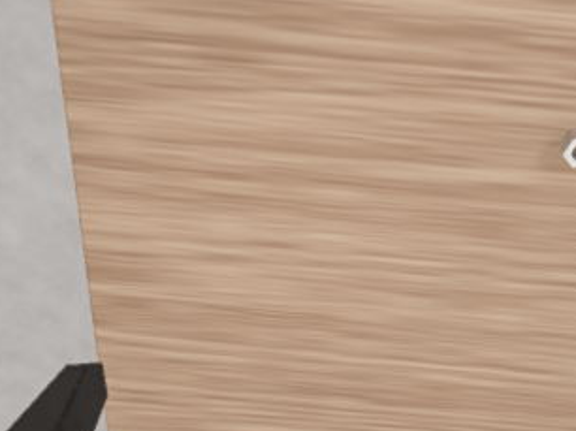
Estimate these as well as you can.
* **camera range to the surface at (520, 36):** 28.6 cm.
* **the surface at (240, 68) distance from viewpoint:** 30.2 cm.
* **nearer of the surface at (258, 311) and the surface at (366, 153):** The surface at (366, 153).
